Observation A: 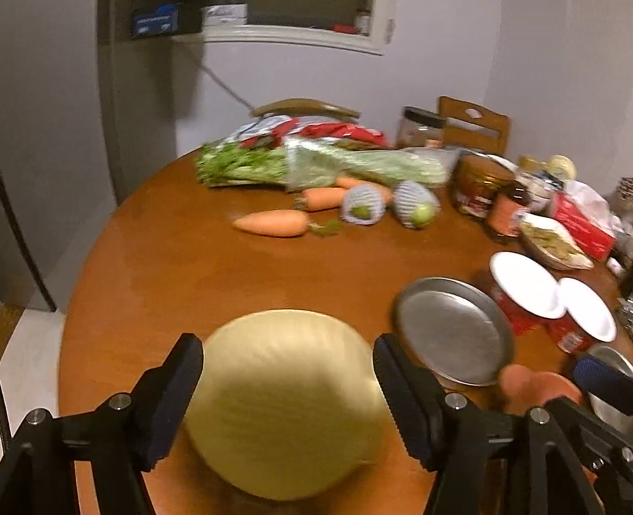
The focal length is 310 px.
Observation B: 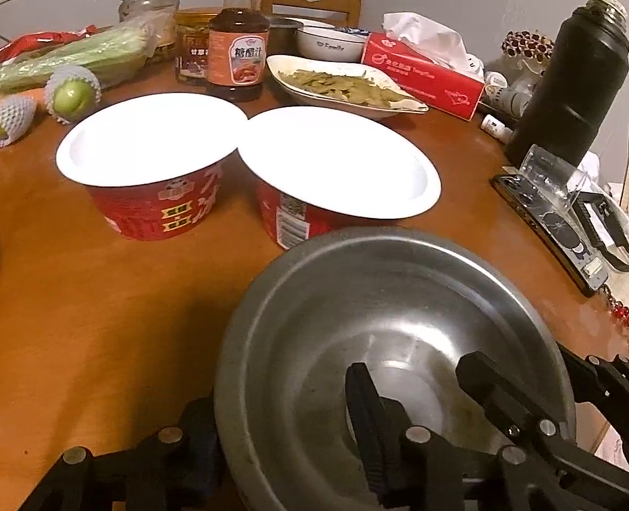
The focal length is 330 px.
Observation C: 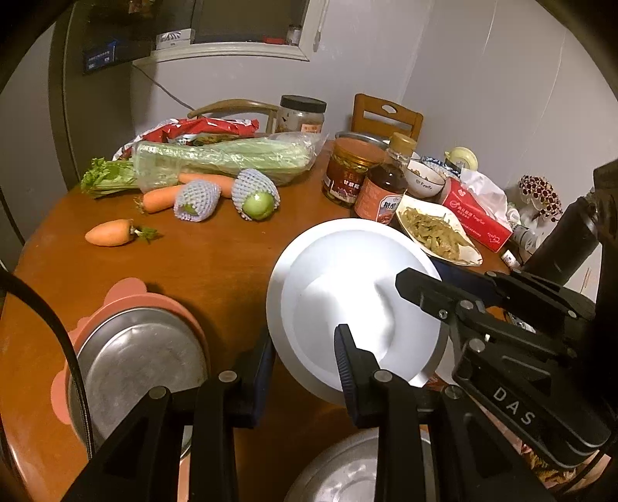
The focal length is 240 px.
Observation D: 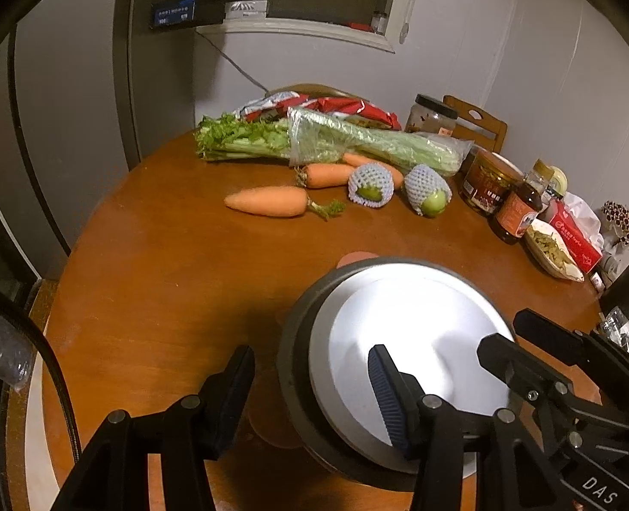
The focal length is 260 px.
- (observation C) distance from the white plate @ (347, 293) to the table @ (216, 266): 161 millimetres
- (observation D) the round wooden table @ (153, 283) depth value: 199 millimetres
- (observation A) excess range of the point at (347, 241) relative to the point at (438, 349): 119 millimetres
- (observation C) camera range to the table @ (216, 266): 254 millimetres
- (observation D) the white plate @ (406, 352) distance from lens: 135 millimetres
